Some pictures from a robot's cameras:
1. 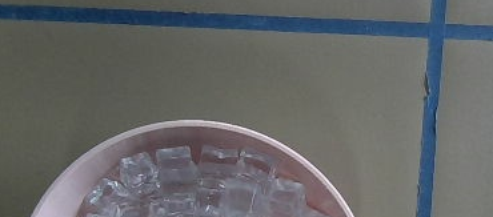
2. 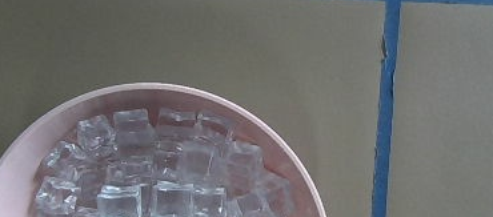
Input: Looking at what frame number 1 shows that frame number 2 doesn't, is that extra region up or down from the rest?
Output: up
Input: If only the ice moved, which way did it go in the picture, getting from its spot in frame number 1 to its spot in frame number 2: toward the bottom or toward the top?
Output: toward the top
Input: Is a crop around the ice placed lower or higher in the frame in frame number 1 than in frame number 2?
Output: lower
